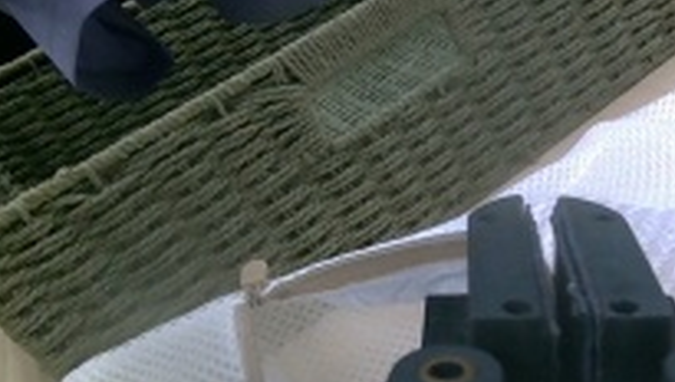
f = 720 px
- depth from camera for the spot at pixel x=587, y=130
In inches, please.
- 15.1 in
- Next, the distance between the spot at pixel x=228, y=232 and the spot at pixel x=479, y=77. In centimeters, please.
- 14.2 cm
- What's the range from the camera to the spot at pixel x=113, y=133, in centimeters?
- 54.2 cm
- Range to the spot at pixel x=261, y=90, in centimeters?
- 31.7 cm
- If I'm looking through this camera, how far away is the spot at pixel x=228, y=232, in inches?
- 12.9 in
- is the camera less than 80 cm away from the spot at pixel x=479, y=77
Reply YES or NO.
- YES
